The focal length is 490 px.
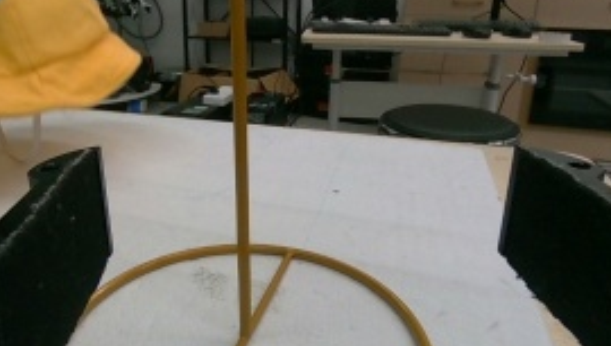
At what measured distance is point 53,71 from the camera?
378 mm

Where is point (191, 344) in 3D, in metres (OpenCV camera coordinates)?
(-0.051, 0.076, 0.216)

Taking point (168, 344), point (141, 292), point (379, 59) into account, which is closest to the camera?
point (168, 344)

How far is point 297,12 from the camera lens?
3.16 m

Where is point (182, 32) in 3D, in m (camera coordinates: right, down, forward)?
(-0.885, -1.006, 3.407)

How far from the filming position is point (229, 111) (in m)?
1.88

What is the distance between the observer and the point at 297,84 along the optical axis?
301.4cm

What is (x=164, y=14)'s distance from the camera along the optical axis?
3.39 m

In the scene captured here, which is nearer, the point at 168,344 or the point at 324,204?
the point at 168,344

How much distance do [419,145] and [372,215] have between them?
175 mm

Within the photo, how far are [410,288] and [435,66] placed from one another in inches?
90.43

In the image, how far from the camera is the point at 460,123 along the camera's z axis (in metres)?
1.17

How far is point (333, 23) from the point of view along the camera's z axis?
5.653 ft

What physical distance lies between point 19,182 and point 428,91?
1710 millimetres

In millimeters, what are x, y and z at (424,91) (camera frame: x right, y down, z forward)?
(444, -311, 1903)

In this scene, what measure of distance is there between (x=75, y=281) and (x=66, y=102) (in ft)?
1.12

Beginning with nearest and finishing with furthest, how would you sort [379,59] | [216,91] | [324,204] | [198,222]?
[198,222], [324,204], [216,91], [379,59]

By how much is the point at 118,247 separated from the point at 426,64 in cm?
232.9

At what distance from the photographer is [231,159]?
441 millimetres

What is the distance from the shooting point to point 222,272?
0.27 metres

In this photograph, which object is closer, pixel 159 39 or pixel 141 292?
pixel 141 292

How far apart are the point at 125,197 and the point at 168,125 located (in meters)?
0.20

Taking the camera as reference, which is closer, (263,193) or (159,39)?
(263,193)
